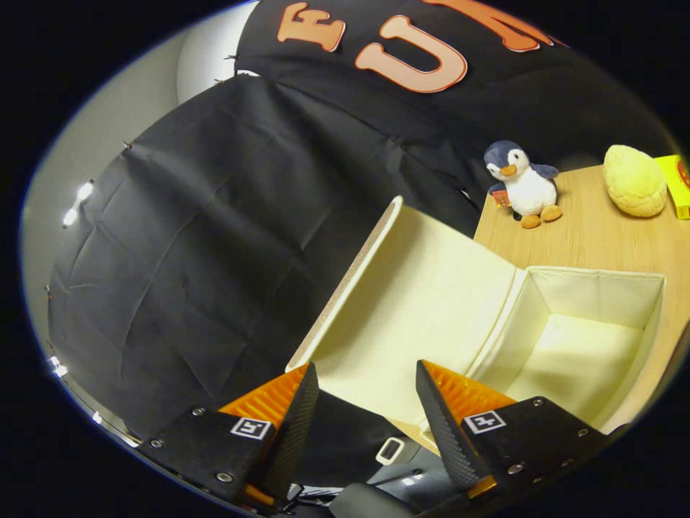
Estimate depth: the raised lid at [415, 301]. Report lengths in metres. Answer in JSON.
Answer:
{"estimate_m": 0.203}
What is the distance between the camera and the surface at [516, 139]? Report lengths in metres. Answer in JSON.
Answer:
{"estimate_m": 0.486}
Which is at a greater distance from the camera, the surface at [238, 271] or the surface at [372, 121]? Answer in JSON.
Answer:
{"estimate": "surface at [372, 121]"}
